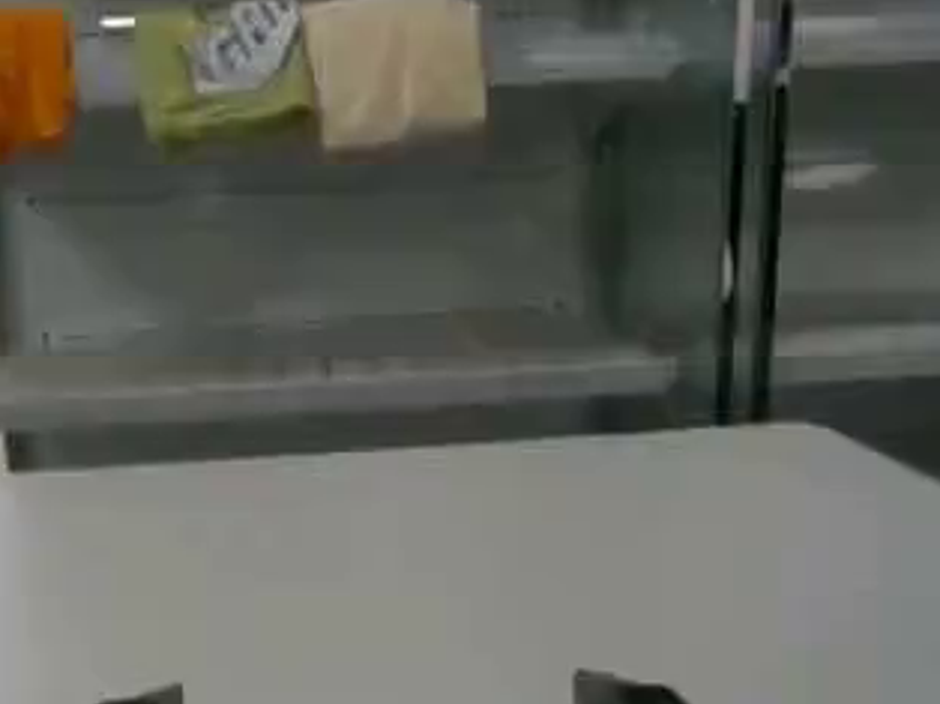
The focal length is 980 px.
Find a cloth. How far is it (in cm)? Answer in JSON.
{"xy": [393, 40], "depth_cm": 106.9}
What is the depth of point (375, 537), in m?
0.494
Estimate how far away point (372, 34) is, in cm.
106.7
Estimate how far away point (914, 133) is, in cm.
149.9
